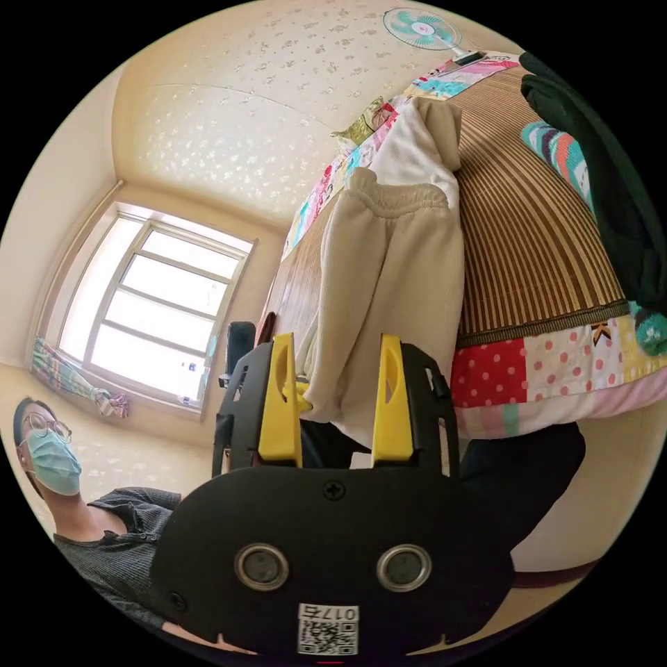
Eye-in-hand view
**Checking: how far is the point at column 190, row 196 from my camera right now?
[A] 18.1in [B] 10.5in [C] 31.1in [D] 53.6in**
[D]

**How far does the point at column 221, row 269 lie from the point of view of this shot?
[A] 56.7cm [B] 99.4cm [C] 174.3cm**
[C]

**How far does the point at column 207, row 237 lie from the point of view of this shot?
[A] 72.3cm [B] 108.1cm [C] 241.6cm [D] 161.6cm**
[D]

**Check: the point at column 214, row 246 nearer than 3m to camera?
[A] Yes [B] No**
[A]

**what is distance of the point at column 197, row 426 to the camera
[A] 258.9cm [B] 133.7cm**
[B]

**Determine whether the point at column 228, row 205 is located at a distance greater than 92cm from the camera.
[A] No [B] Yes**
[B]

